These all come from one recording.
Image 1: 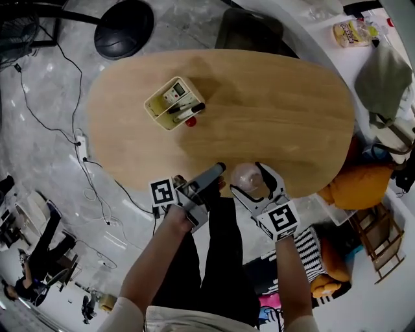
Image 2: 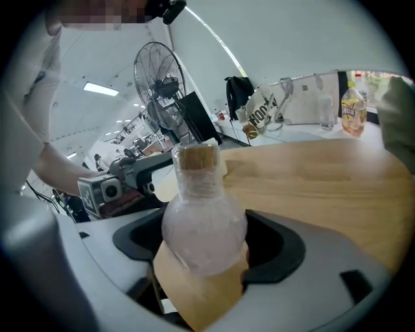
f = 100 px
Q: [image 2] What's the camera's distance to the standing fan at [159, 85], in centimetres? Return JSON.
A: {"answer_cm": 65.7}
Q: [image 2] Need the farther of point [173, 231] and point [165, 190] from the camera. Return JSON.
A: {"answer": "point [165, 190]"}
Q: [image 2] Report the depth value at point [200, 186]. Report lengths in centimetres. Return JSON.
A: {"answer_cm": 7.5}
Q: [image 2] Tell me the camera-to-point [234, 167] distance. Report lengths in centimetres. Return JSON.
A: {"answer_cm": 32.1}
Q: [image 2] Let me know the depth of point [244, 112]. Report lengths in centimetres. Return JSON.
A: {"answer_cm": 65.4}
